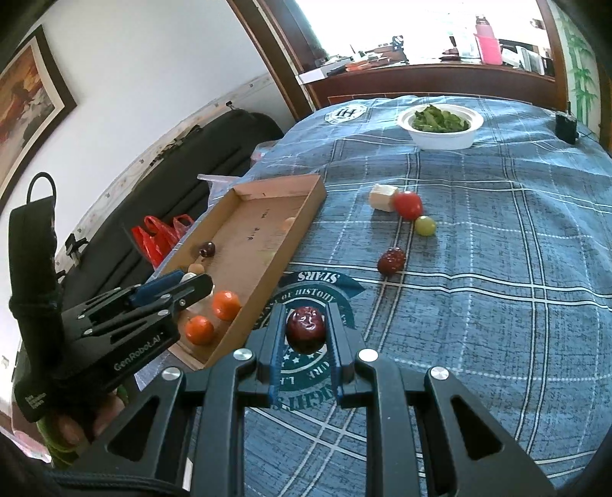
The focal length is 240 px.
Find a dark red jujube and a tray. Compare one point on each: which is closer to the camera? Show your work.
Dark red jujube: at (306, 330), depth ≈ 10.2 cm
Tray: at (302, 214), depth ≈ 29.0 cm
Depths: 10.2 < 29.0
Closer to the camera: dark red jujube
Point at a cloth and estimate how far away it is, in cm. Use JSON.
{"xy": [497, 268], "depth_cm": 16.2}
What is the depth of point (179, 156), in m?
1.06
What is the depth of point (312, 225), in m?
0.31
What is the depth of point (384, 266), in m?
0.21
